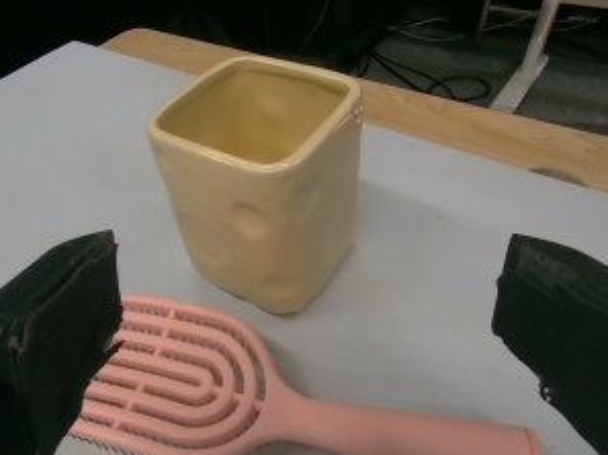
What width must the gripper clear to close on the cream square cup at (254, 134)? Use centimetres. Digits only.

10.1

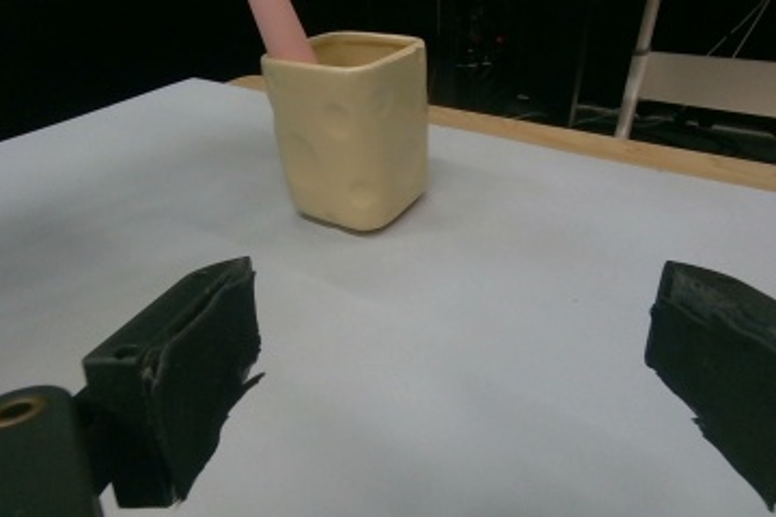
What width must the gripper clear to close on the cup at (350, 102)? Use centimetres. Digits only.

9.9

